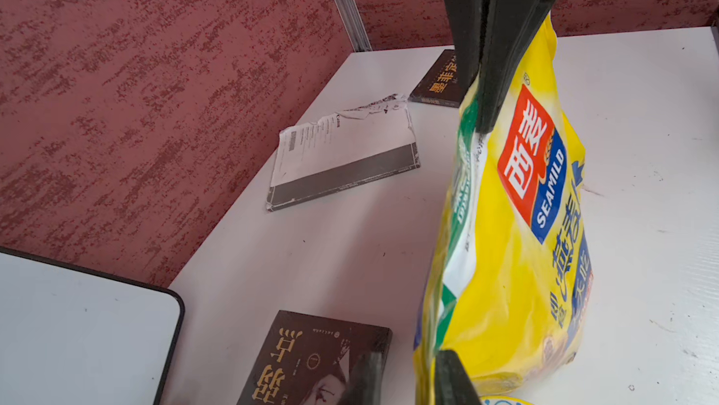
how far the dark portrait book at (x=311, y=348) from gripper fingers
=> About 12.1 in straight-line.
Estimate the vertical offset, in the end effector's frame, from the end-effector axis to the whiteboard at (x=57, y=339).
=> It's 6.6 in down.
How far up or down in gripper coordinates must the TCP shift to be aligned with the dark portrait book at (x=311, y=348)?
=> Shift 8.9 in down.
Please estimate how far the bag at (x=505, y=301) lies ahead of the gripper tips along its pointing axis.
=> About 2.2 in.
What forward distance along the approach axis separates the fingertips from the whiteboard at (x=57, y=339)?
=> I'd say 5.6 in.
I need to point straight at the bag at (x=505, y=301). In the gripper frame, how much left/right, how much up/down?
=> Move the gripper 1.8 in right and 1.3 in down.
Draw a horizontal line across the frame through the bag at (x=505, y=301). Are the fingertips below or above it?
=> In the frame, the fingertips are below the bag at (x=505, y=301).
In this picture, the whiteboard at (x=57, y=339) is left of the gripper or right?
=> Confirmed: left.
